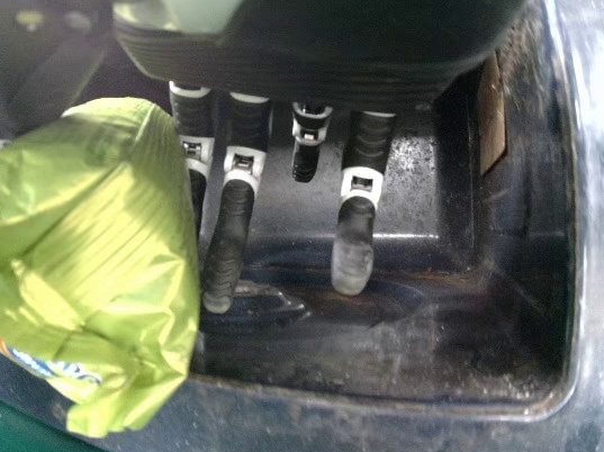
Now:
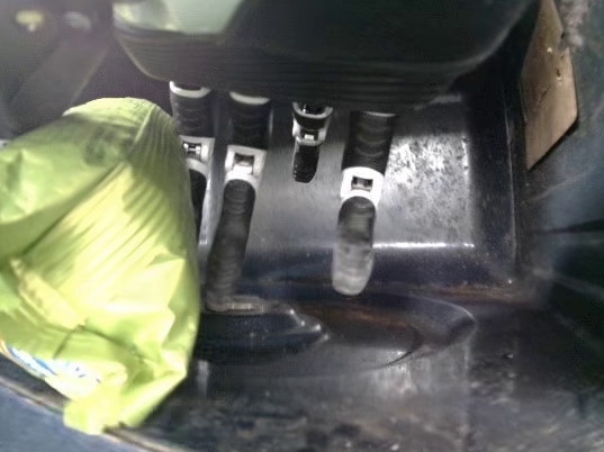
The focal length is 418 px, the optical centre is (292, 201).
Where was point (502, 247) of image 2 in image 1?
[462, 239]
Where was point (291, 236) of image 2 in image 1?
[279, 227]
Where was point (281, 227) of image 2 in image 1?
[270, 219]
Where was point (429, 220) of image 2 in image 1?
[399, 214]
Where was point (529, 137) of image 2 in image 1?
[482, 149]
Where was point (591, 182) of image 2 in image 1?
[512, 199]
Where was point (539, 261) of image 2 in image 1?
[487, 253]
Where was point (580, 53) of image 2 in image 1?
[508, 100]
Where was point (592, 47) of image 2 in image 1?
[514, 100]
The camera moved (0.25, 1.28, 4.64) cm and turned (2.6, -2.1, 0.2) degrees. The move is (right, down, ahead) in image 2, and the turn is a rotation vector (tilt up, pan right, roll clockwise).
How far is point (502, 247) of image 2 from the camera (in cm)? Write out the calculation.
In image 1: (462, 239)
Lens distortion: too large to triangulate
Depth: about 29.3 cm
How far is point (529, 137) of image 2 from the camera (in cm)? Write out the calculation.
In image 1: (482, 149)
Lens distortion: too large to triangulate
Depth: about 21.9 cm
